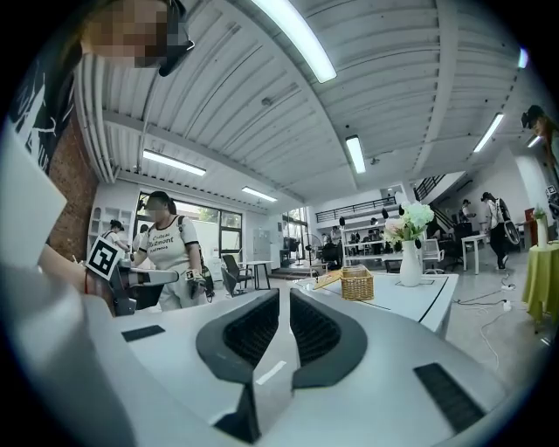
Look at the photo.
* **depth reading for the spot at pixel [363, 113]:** 5.0 feet
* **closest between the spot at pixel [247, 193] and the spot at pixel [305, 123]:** The spot at pixel [305, 123]
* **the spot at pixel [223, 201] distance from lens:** 14.0 feet
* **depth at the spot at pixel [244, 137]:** 6.7 feet
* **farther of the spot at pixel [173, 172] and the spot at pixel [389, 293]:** The spot at pixel [173, 172]
